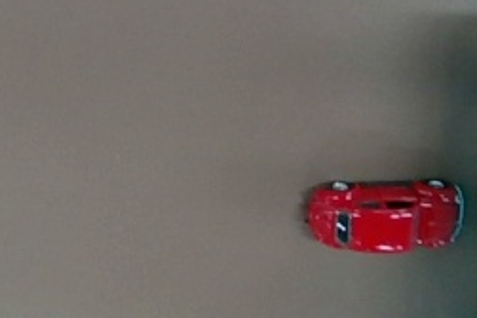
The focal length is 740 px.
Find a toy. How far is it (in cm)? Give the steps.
Pixel: (384, 216)
Edge pixels: (304, 218), (460, 215)
Span in the image = sqrt((460 - 304)^2 + (218 - 215)^2) = 156 px
Actual span: about 10.9 cm
Distance from the camera = focal length * actual span / span in the image = 740 * 10.9 / 156 = 51.7 cm
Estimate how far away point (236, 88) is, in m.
0.51
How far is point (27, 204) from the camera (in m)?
0.54
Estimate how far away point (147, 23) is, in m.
0.50
